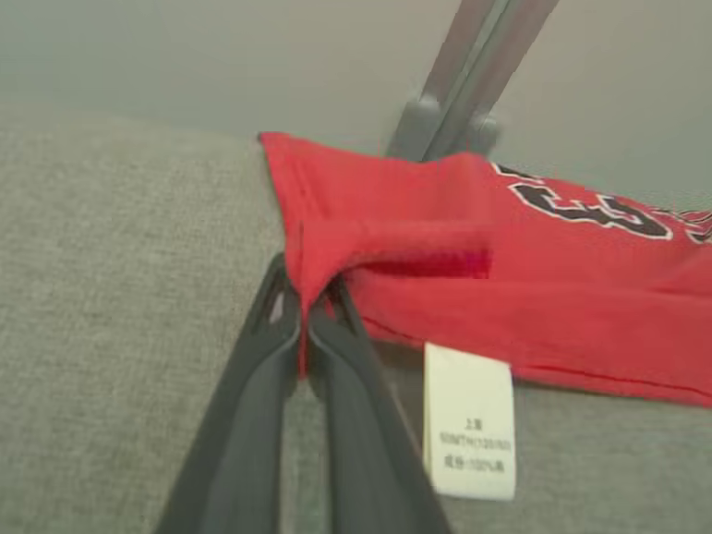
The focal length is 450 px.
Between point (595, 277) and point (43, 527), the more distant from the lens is point (595, 277).
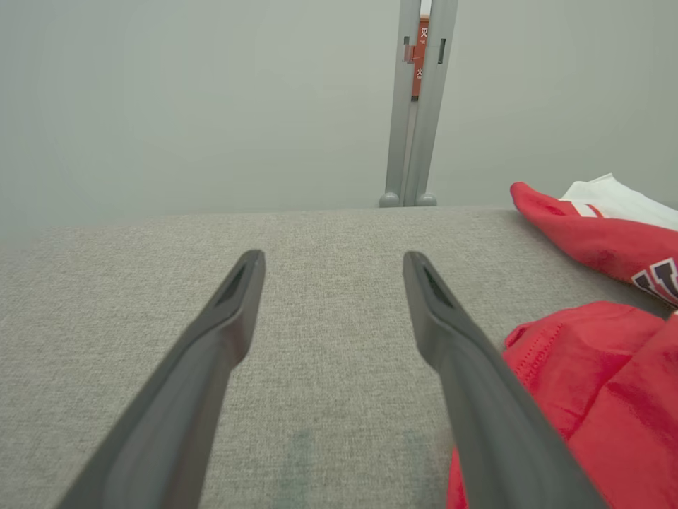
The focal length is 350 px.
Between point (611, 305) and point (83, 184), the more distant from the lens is point (83, 184).
